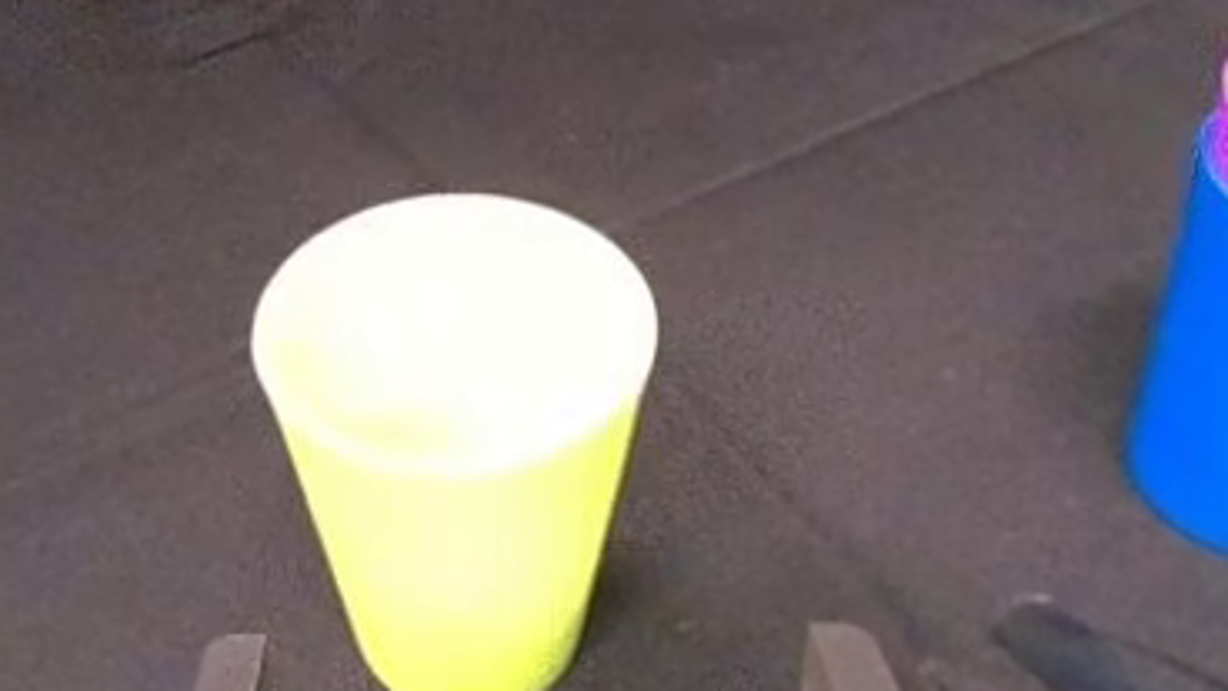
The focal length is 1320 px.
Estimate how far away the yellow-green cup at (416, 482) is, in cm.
24.5
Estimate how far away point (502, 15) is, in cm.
44.1
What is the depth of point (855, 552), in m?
0.271
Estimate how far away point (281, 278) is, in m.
0.216
